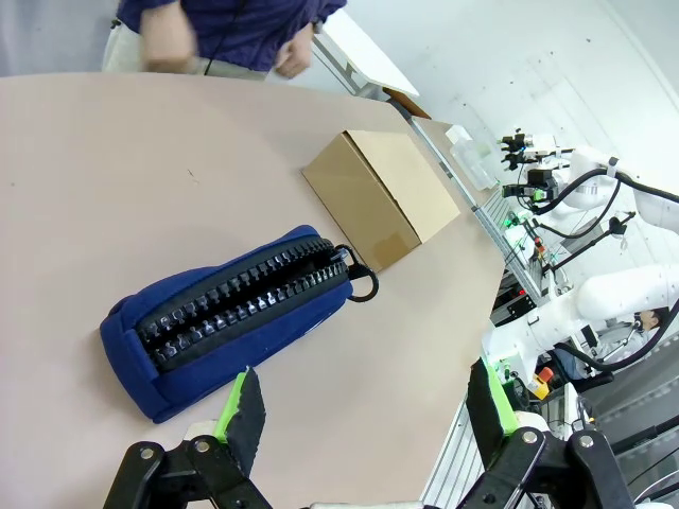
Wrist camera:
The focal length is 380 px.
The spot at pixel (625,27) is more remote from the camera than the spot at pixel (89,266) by 1.88 m.
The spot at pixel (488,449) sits 0.10 m from the camera.
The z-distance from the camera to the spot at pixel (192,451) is 0.09 m.
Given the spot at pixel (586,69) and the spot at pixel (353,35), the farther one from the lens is the spot at pixel (586,69).
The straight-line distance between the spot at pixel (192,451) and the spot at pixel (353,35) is 1.58 m.
